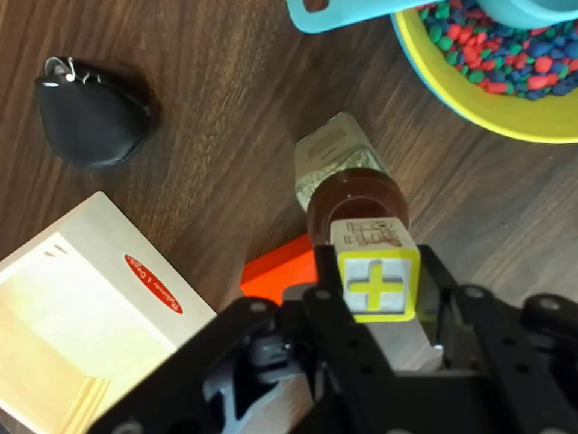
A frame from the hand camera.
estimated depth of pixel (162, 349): 34.9 centimeters
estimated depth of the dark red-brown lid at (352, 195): 18.2 centimeters
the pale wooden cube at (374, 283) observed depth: 15.1 centimeters
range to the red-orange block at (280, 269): 29.0 centimeters
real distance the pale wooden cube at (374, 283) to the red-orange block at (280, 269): 14.4 centimeters
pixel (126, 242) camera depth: 29.1 centimeters
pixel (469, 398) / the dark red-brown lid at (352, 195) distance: 10.4 centimeters
